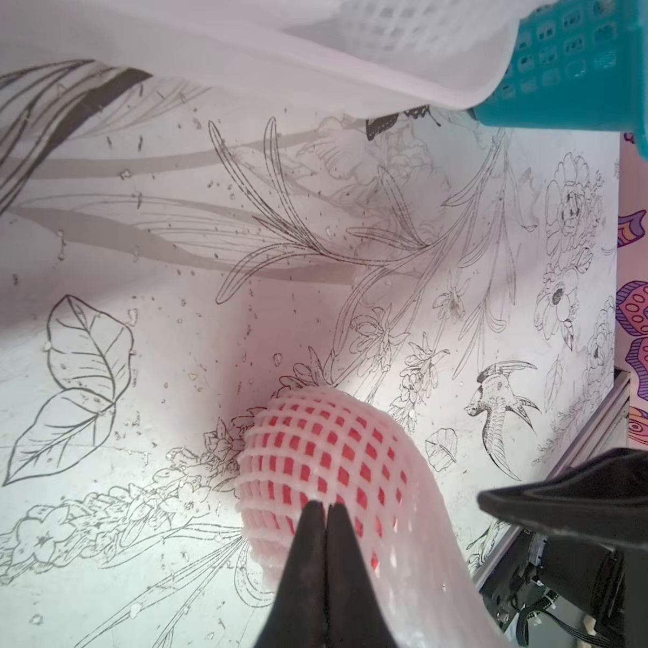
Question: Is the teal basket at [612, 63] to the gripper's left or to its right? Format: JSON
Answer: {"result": "right"}

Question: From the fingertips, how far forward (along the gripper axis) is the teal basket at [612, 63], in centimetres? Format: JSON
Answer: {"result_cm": 13.7}

